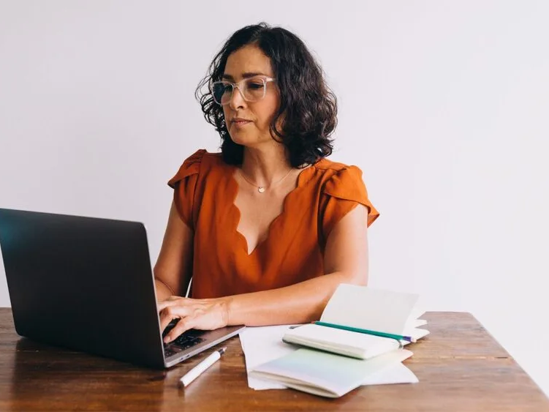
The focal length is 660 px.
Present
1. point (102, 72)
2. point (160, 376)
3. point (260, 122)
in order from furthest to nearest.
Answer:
point (102, 72)
point (260, 122)
point (160, 376)

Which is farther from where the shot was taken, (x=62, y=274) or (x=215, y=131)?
(x=215, y=131)

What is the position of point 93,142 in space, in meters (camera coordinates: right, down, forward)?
(-0.69, -0.24, 2.50)

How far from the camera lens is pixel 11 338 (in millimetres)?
1327

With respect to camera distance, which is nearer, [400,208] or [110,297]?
[110,297]

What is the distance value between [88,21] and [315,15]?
2.80ft

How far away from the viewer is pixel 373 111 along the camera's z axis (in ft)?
8.31

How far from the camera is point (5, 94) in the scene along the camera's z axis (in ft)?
8.15

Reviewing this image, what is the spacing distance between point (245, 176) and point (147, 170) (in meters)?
0.61

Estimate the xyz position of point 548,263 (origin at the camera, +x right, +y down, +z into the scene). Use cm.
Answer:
(107, 22, 264)

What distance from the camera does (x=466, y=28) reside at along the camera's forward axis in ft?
8.28

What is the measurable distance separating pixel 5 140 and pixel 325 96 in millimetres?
1262

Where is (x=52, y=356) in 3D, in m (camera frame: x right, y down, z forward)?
(-0.42, 0.28, 1.23)

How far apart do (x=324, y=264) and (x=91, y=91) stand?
1205 mm

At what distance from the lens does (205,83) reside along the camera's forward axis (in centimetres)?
240

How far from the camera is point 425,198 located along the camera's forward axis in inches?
102

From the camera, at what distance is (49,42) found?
8.13ft

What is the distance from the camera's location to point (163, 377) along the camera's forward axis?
3.68 feet

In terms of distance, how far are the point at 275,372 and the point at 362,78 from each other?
1632mm

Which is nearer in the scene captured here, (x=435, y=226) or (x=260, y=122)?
(x=260, y=122)

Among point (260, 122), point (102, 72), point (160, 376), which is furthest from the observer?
point (102, 72)

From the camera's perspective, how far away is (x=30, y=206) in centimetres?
252

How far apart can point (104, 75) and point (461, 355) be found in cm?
175
